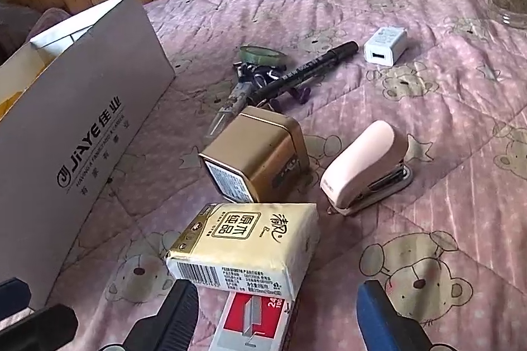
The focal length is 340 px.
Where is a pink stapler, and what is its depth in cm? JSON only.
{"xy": [371, 170], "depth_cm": 19.1}
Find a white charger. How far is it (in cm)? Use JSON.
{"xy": [387, 44], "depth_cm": 28.5}
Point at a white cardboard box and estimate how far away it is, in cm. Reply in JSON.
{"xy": [12, 215], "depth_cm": 19.5}
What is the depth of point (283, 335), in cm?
15.9
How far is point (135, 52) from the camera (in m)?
0.310
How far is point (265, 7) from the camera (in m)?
0.451
